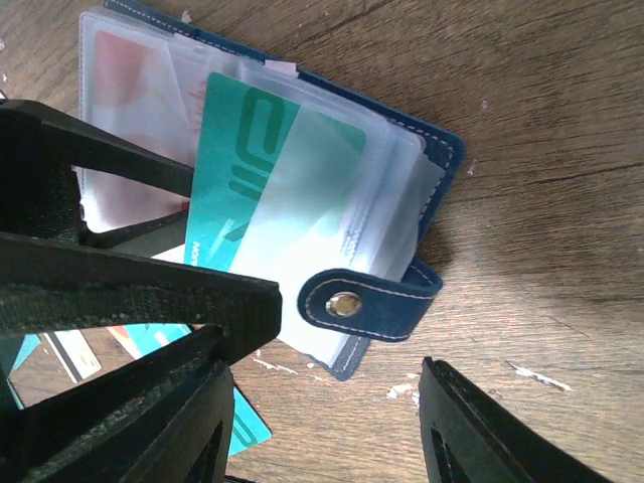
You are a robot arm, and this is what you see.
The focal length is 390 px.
What's the planar correction from the current tool axis to the navy-blue folding card holder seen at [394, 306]?

Right by 20 mm, then up by 6 mm.

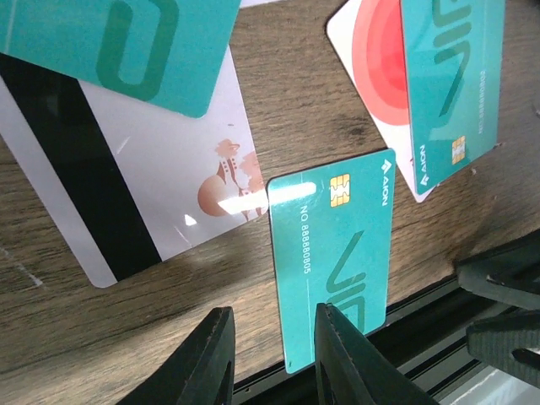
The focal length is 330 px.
What's the planar correction from the current tool axis to the teal credit card seen at [331, 210]?

Right by 20 mm, then up by 20 mm.

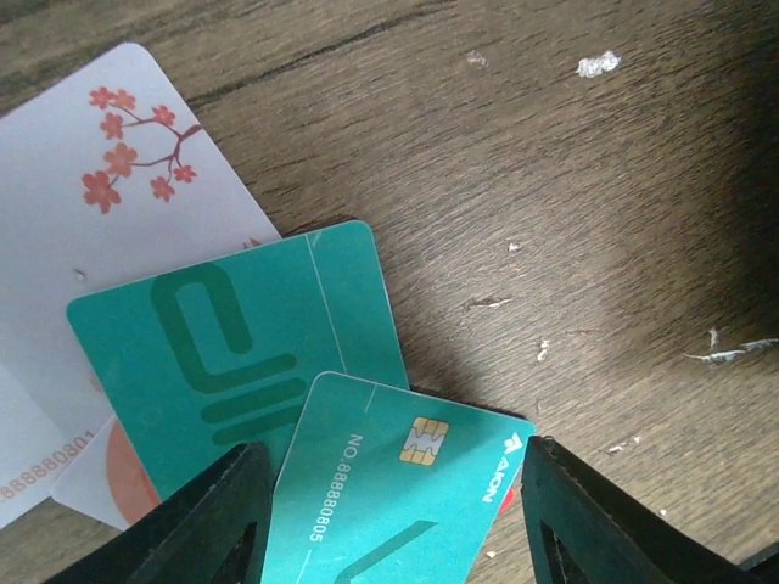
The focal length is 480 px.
What's the planar correction from the current tool axis to the teal credit card seen at [396, 479]?

Left by 0 mm, then down by 10 mm.

